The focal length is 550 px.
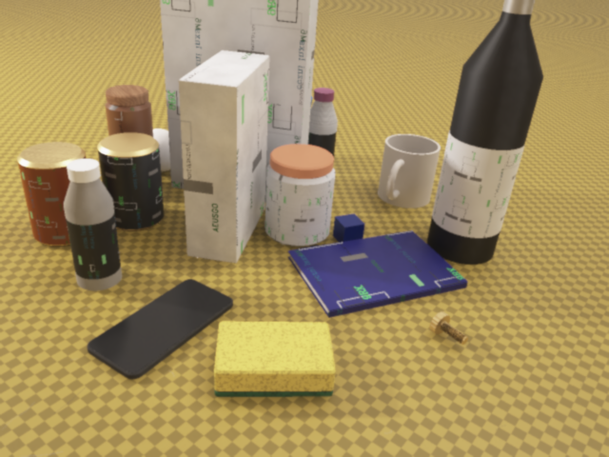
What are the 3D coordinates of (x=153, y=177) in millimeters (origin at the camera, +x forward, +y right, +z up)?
(693, -190, 64)

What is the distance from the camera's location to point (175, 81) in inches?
29.42

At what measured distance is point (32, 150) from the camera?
25.42 inches

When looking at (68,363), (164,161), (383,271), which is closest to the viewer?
(68,363)

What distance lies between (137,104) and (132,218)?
6.14 inches

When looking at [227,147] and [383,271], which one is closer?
[227,147]

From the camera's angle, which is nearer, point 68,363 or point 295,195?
point 68,363

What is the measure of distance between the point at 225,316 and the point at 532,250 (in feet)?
1.390

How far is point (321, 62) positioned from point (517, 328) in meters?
1.161

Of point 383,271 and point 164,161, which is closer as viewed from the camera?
point 383,271

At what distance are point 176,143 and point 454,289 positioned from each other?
435mm

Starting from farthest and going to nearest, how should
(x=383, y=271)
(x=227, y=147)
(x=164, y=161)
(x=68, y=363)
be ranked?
(x=164, y=161) → (x=383, y=271) → (x=227, y=147) → (x=68, y=363)

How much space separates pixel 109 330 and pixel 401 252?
356 mm

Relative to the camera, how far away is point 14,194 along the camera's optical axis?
78.0 cm

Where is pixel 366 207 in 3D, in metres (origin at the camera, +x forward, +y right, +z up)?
(0.817, 0.092, 0.032)

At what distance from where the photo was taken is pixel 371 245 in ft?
2.313

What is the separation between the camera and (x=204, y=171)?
2.007 ft

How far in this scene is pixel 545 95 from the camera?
142.3cm

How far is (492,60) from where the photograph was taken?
1.926ft

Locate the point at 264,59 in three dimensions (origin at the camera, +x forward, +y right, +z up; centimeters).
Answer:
(66.3, -4.9, 20.3)

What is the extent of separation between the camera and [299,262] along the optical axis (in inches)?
25.99

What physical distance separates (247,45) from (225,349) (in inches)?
15.82

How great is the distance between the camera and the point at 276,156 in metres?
0.675
